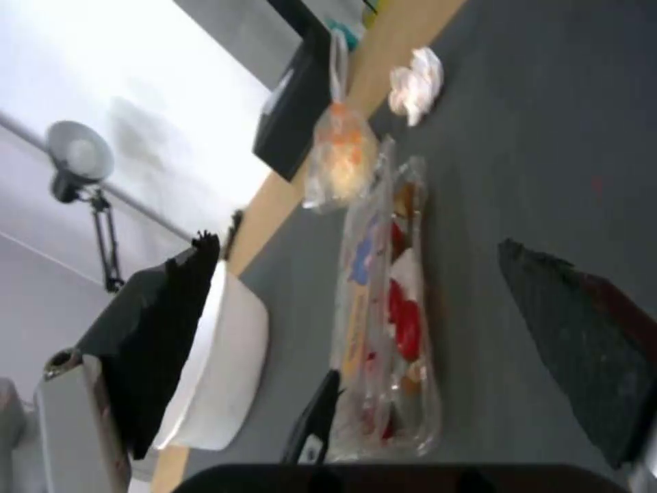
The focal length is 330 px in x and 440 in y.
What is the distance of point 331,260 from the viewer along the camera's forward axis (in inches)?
17.19

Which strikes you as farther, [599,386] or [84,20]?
[84,20]

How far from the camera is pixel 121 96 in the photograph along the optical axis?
0.85m

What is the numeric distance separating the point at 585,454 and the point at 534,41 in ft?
0.83

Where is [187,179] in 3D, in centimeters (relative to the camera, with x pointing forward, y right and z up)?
(100.8, -43.3, 15.3)

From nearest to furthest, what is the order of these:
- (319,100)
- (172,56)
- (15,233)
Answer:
(319,100), (172,56), (15,233)

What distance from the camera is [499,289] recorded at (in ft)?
0.76

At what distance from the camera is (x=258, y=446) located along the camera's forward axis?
418mm

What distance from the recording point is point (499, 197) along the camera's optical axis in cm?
25.9

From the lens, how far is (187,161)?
3.170 feet

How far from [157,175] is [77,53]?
0.30 metres

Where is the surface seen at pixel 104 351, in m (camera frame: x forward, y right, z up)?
(0.068, -0.046, -0.016)

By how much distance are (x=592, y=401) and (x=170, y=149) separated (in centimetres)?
103.5

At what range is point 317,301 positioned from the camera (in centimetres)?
42.6

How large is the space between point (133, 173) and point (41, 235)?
40.6 cm

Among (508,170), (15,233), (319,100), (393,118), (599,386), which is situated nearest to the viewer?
(599,386)

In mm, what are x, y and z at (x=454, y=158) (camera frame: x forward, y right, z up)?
(318, 120, 64)

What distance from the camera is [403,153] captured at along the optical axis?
1.280 ft

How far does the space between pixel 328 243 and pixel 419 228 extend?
0.17 metres

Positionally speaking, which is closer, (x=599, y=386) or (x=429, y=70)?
(x=599, y=386)

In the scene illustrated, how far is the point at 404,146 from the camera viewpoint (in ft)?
1.29

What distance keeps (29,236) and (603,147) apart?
4.929ft

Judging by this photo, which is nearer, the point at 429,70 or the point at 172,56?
the point at 429,70
